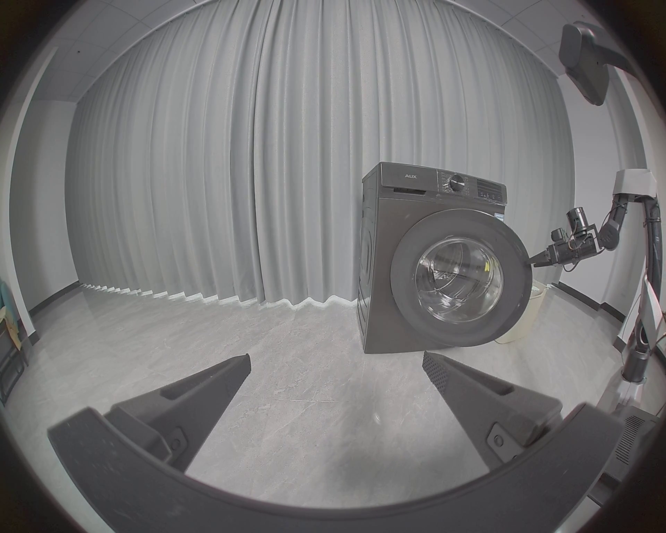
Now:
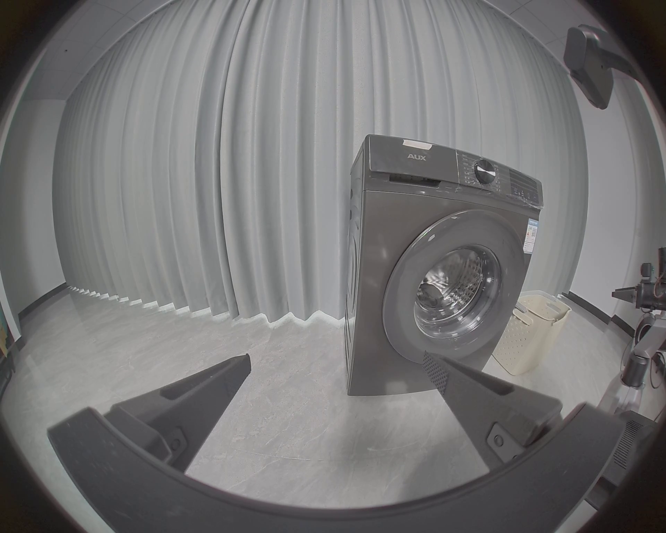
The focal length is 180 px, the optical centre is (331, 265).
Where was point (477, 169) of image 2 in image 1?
[451, 181]
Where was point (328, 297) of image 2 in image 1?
[342, 283]
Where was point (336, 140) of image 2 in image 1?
[350, 155]
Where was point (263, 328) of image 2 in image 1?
[287, 310]
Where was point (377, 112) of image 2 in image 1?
[381, 132]
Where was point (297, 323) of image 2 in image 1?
[316, 306]
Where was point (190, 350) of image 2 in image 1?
[225, 330]
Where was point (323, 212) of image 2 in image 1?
[339, 212]
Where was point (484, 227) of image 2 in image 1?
[458, 219]
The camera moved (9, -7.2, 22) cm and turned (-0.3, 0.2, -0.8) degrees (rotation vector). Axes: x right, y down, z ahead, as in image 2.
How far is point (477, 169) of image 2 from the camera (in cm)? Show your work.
Same point in image 1: (451, 181)
Lens distortion: too large to triangulate
Depth by eye ≈ 32.0 cm
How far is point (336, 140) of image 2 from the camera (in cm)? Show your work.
Same point in image 1: (350, 155)
Lens distortion: too large to triangulate
Depth by eye ≈ 74.4 cm
